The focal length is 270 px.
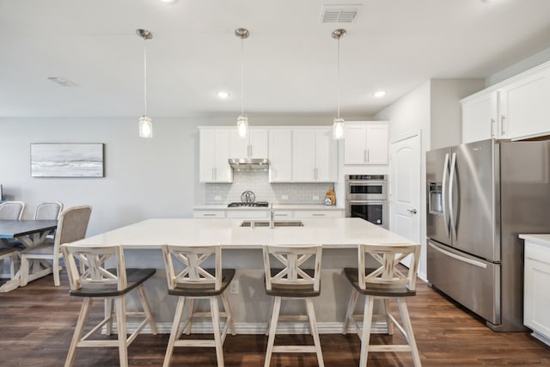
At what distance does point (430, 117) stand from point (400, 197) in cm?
125

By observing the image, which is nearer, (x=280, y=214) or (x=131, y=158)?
(x=280, y=214)

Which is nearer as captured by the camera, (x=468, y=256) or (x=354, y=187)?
(x=468, y=256)

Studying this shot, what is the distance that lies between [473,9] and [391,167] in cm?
264

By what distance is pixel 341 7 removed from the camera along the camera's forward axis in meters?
1.97

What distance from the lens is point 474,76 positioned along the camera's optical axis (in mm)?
3324

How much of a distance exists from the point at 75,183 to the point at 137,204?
1.29 meters

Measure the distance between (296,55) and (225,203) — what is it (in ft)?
10.4

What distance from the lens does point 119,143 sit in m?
5.26

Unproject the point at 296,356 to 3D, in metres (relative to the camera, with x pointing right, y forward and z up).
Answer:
(0.17, 2.05, -1.32)

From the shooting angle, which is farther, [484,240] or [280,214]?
[280,214]

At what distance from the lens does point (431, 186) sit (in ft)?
10.3

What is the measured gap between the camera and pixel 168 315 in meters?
2.33

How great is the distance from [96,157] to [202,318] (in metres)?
4.38

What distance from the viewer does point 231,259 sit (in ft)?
7.49

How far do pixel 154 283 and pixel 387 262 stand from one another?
190 cm

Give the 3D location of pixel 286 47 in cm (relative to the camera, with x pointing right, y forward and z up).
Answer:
(11, 257, 131)

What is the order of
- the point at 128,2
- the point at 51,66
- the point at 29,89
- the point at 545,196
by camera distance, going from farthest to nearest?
the point at 29,89
the point at 51,66
the point at 545,196
the point at 128,2

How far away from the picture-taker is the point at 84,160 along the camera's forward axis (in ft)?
17.1

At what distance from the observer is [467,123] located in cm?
327

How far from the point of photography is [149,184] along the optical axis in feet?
17.3

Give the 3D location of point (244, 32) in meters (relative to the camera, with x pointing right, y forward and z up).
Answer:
(-0.26, 2.29, 1.29)

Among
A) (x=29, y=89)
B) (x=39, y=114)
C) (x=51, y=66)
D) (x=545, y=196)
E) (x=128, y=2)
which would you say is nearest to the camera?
(x=128, y=2)
